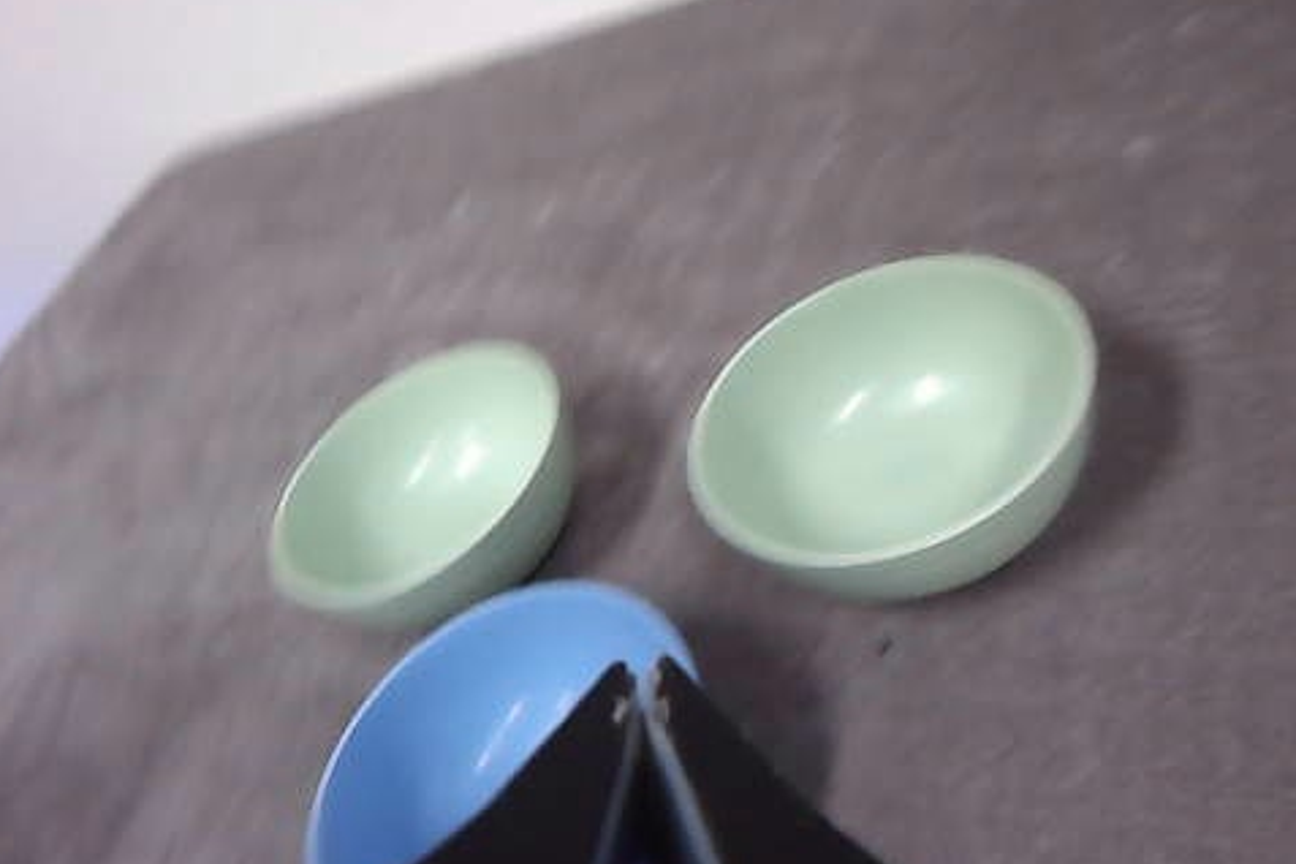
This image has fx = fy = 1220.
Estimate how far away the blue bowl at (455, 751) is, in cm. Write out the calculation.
Real size: about 13.3 cm
Edge pixels: (307, 832), (646, 600)
Size in the image = sqrt((646 - 307)^2 + (832 - 600)^2) = 411 px
Distance from the camera = focal length * real size / size in the image = 1220 * 13.3 / 411 = 39.5 cm
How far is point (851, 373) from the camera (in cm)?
46.3
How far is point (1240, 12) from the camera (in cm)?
53.4
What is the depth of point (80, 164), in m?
1.122
